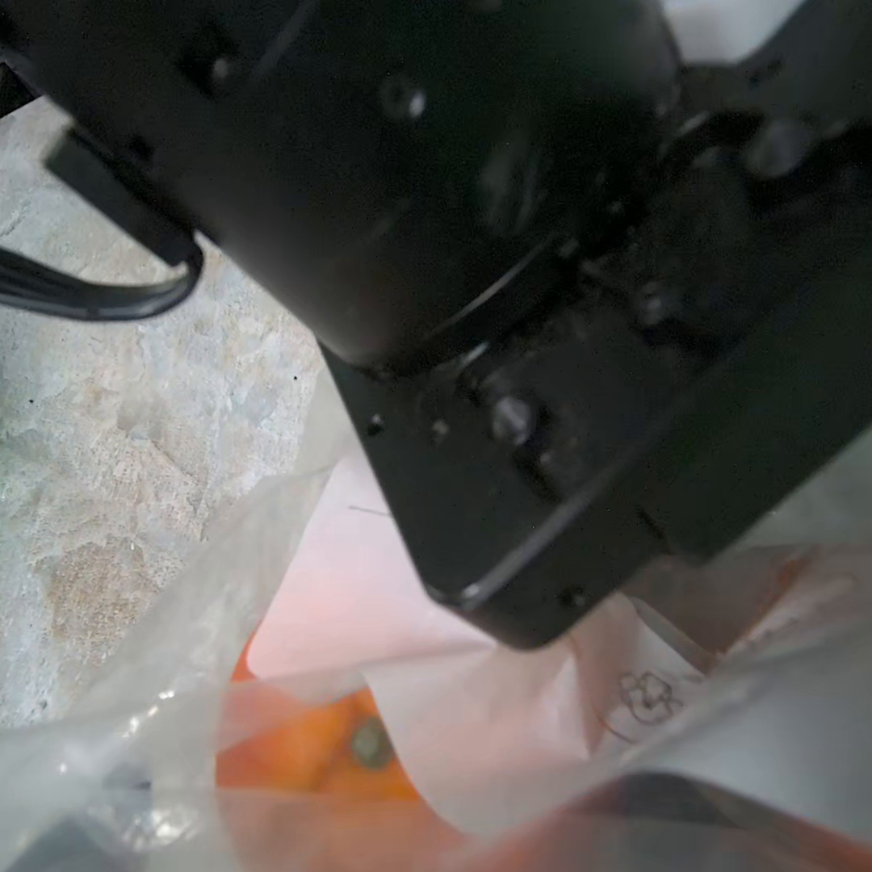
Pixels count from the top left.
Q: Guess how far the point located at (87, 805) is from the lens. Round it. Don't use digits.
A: Eight centimetres.
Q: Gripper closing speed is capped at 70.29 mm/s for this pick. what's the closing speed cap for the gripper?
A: 70.29 mm/s
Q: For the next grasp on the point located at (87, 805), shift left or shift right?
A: Left.
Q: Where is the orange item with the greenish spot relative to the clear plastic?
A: Under the clear plastic
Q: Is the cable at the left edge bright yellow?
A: No, it's black.
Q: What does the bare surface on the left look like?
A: It's a mottled, rough grey surface with tan patches.
